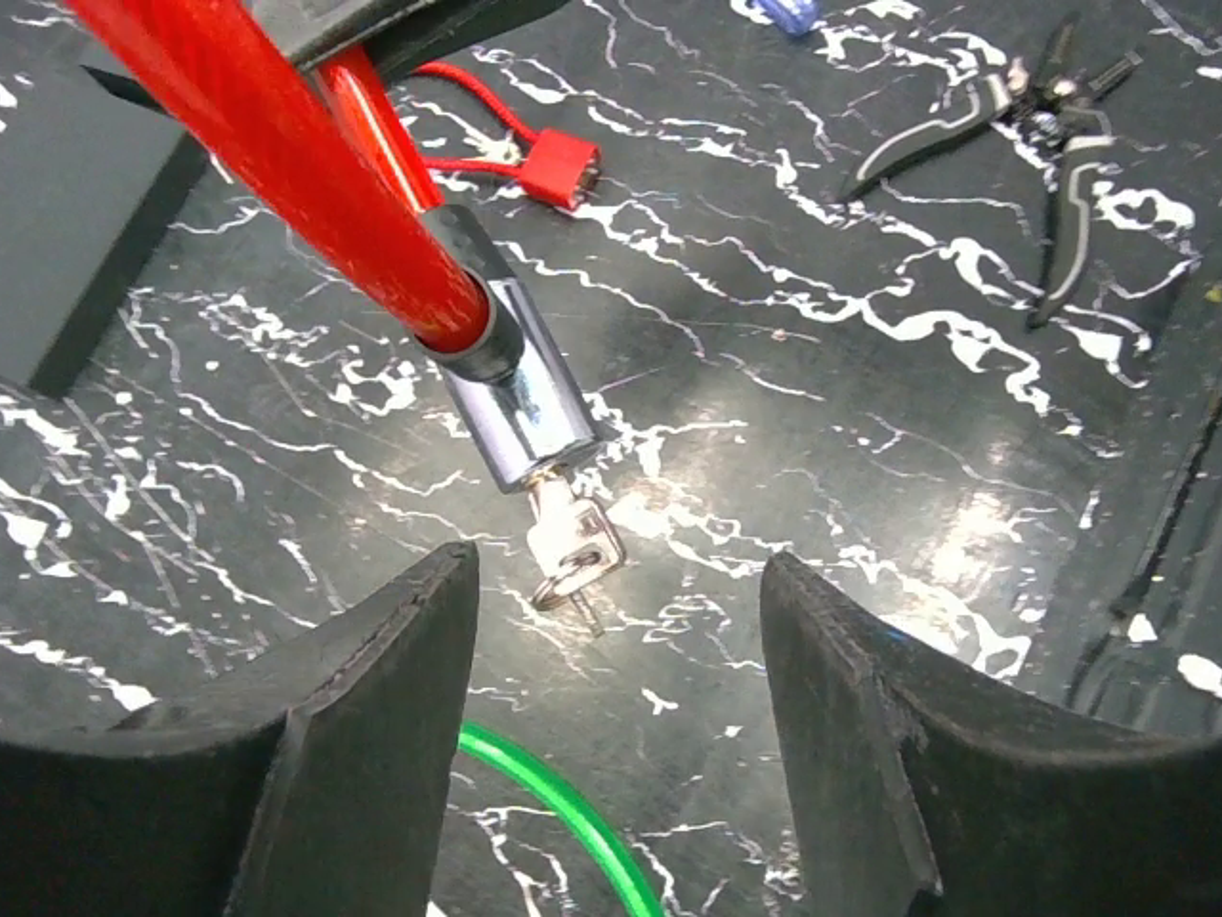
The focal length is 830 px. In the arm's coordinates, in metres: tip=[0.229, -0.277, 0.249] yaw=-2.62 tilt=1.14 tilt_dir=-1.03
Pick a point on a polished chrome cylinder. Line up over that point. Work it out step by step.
Polished chrome cylinder: pixel (522, 400)
Where the gripper would land: (653, 637)
Error right in the image ≈ -0.018 m
Error up in the image ≈ 0.032 m
Image right, in the arm's axes = (cos(yaw), sin(yaw)) = (cos(-2.62), sin(-2.62)) = (-0.867, -0.498)
Image up, in the arm's axes = (-sin(yaw), cos(yaw)) = (0.498, -0.867)
Move = error right × image right + error up × image up = -0.018 × (-0.867, -0.498) + 0.032 × (0.498, -0.867) = (0.032, -0.019) m
Goal = tip + move = (0.229, -0.277) + (0.032, -0.019) = (0.261, -0.296) m
Distance to move = √(0.032² + (-0.019)²) = 0.037 m
Lined up before the move (within 0.02 m)? 0.037 ≥ 0.02, so no
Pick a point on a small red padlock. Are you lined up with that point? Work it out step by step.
Small red padlock: pixel (552, 165)
Where the gripper would land: (653, 637)
Error right in the image ≈ -0.048 m
Error up in the image ≈ 0.233 m
Image right, in the arm's axes = (cos(yaw), sin(yaw)) = (cos(-2.62), sin(-2.62)) = (-0.867, -0.498)
Image up, in the arm's axes = (-sin(yaw), cos(yaw)) = (0.498, -0.867)
Move = error right × image right + error up × image up = -0.048 × (-0.867, -0.498) + 0.233 × (0.498, -0.867) = (0.158, -0.178) m
Goal = tip + move = (0.229, -0.277) + (0.158, -0.178) = (0.387, -0.455) m
Distance to move = √(0.158² + (-0.178)²) = 0.238 m
Lined up (within 0.02 m)? 0.238 ≥ 0.02, so no
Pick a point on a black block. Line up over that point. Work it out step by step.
Black block: pixel (27, 220)
Where the gripper would land: (653, 637)
Error right in the image ≈ -0.323 m
Error up in the image ≈ 0.212 m
Image right, in the arm's axes = (cos(yaw), sin(yaw)) = (cos(-2.62), sin(-2.62)) = (-0.867, -0.498)
Image up, in the arm's axes = (-sin(yaw), cos(yaw)) = (0.498, -0.867)
Move = error right × image right + error up × image up = -0.323 × (-0.867, -0.498) + 0.212 × (0.498, -0.867) = (0.386, -0.023) m
Goal = tip + move = (0.229, -0.277) + (0.386, -0.023) = (0.615, -0.300) m
Distance to move = √(0.386² + (-0.023)²) = 0.387 m
Lined up before the move (within 0.02 m)? 0.387 ≥ 0.02, so no
